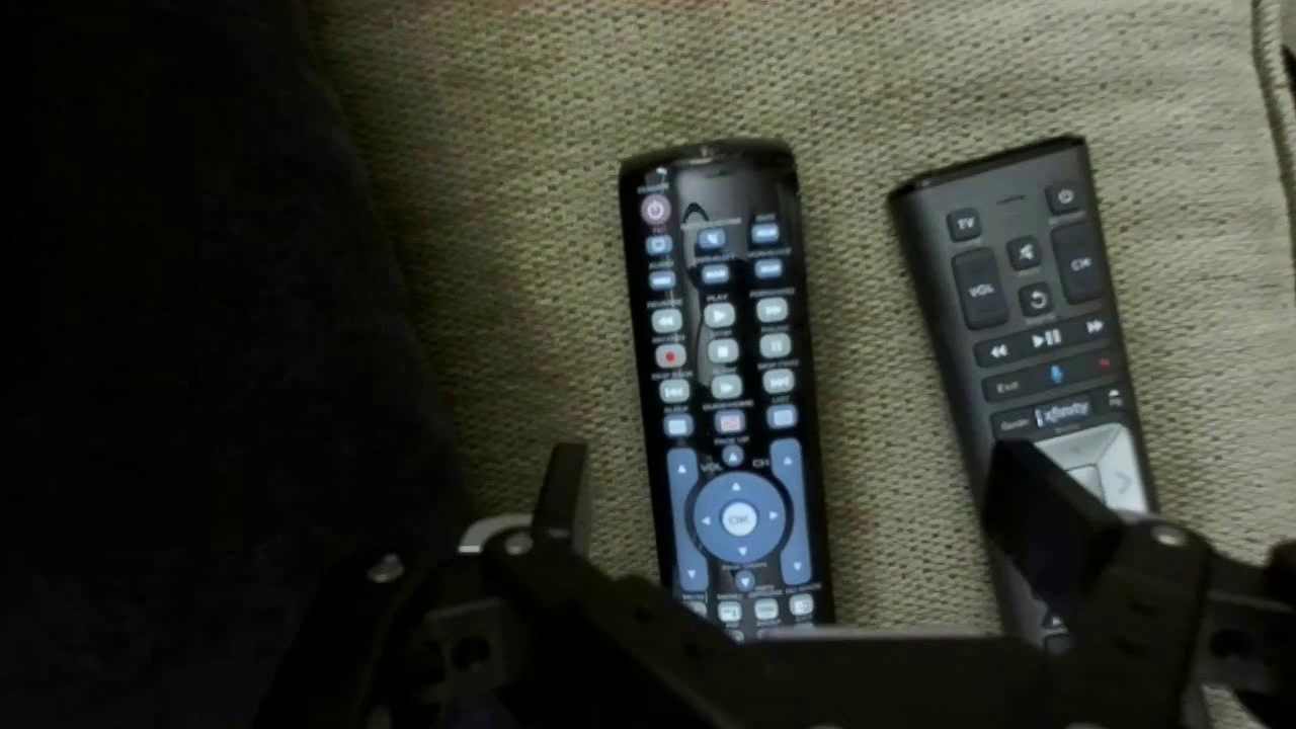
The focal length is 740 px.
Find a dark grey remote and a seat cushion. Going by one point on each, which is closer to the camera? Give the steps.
Dark grey remote: pixel (709, 193), depth ≈ 19.2 cm
Seat cushion: pixel (506, 94), depth ≈ 21.7 cm
Compare the depths: 19.2 < 21.7
Answer: dark grey remote
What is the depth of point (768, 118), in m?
0.218
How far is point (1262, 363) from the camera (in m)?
0.222
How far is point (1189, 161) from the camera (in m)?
0.219
